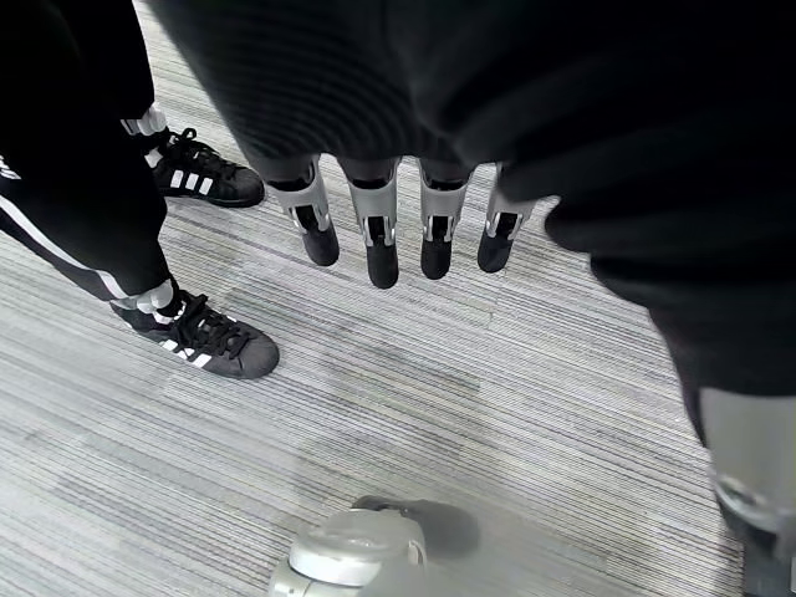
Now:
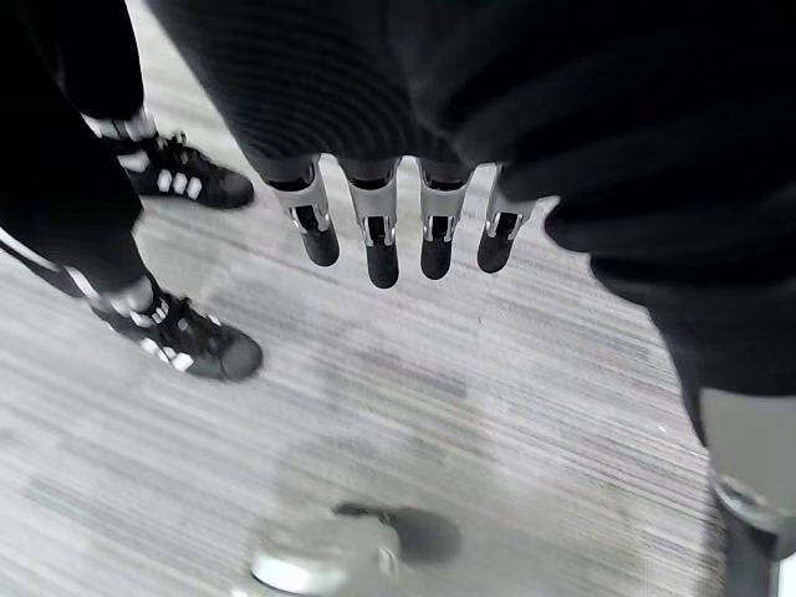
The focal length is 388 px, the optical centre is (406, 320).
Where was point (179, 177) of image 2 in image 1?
[190, 173]
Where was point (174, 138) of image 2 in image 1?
[184, 134]
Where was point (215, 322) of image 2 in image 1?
[232, 320]
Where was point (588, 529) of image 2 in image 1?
[605, 520]
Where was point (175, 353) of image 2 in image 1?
[195, 352]
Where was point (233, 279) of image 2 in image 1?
[246, 277]
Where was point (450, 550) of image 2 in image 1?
[470, 544]
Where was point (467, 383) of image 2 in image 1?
[479, 377]
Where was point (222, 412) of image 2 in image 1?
[241, 410]
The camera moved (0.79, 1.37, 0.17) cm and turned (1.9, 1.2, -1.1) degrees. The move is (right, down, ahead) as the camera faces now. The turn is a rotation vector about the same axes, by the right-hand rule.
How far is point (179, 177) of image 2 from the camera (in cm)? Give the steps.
Same point in image 1: (190, 173)
Lens distortion: small
With the camera's turn undone = (190, 173) rotated by (-1.9, -1.2, 1.1) degrees = (185, 182)
Parallax in x = 185 - 179 = 6 px, too small to triangulate
Estimated depth ≈ 65.3 cm
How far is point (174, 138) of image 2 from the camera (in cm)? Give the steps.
Same point in image 1: (184, 134)
Lens distortion: small
With the camera's turn undone = (184, 134) rotated by (-1.9, -1.2, 1.1) degrees = (180, 143)
Parallax in x = 180 - 174 = 6 px, too small to triangulate
Estimated depth ≈ 67.2 cm
